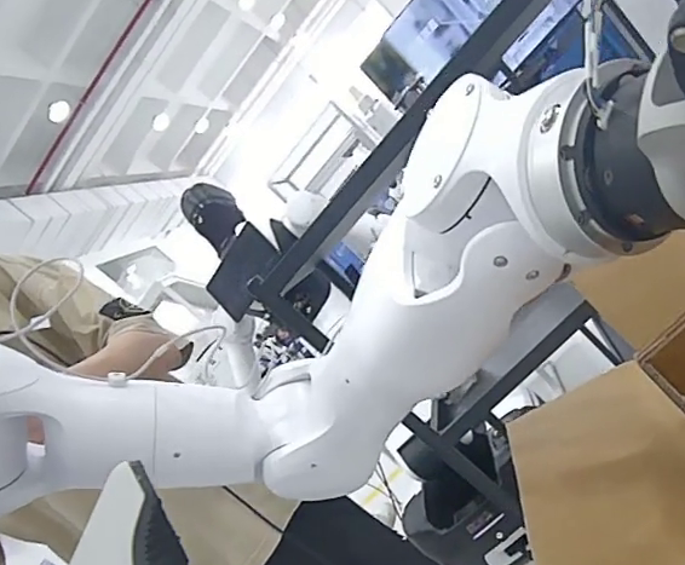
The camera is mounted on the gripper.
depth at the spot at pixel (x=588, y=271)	19.2 inches
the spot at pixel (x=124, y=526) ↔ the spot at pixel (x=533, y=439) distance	14.2 inches
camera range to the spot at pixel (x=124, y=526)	3.9 inches
